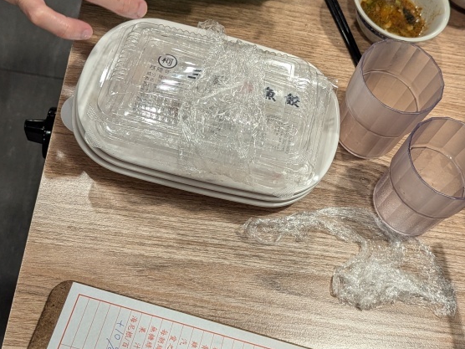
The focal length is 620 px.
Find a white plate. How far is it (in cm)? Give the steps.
Position in the image: (224, 184)
Edges: (79, 81), (329, 164)
Size in pixels = sqrt((329 - 79)^2 + (164 - 81)^2) = 263 px
Real size ≈ 21.6 cm
Depth = focal length * real size / size in pixels = 620 * 21.6 / 263 = 50.9 cm
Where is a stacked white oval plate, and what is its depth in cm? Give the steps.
Position in the image: (157, 105)
Edges: (77, 84), (335, 147)
Size in pixels = sqrt((335 - 77)^2 + (147 - 84)^2) = 266 px
Real size ≈ 21.1 cm
Depth = focal length * real size / size in pixels = 620 * 21.1 / 266 = 49.2 cm
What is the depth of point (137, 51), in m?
0.516
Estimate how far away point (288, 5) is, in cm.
61.1
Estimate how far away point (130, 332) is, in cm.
45.0
